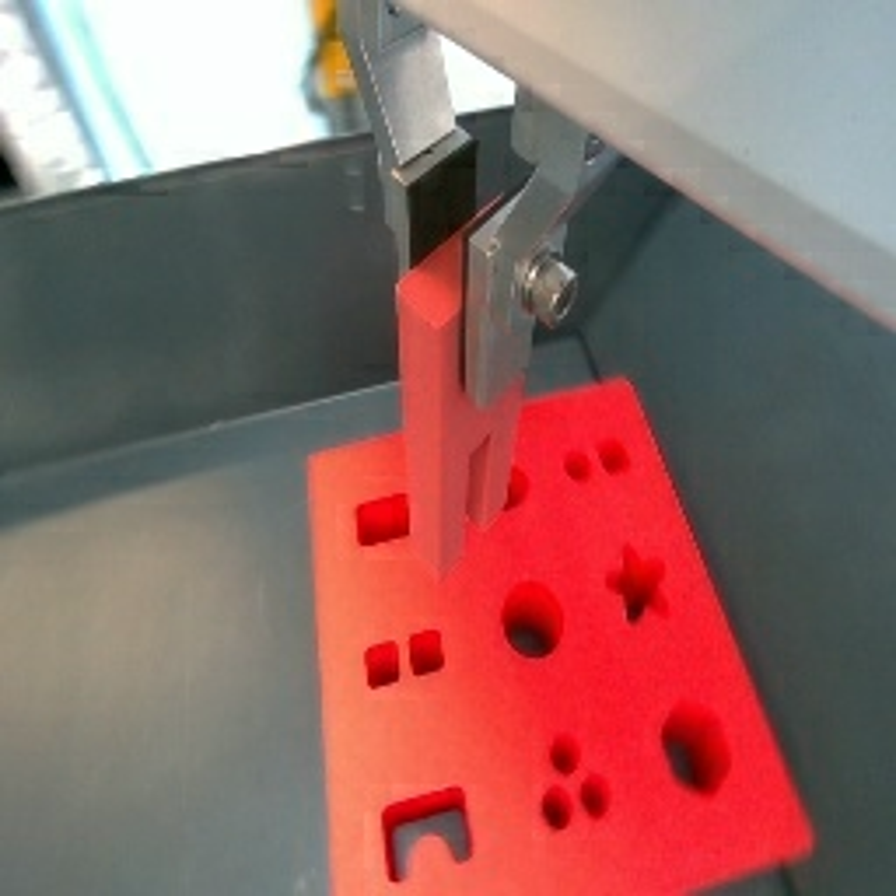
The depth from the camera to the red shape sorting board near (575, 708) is 0.291 m.
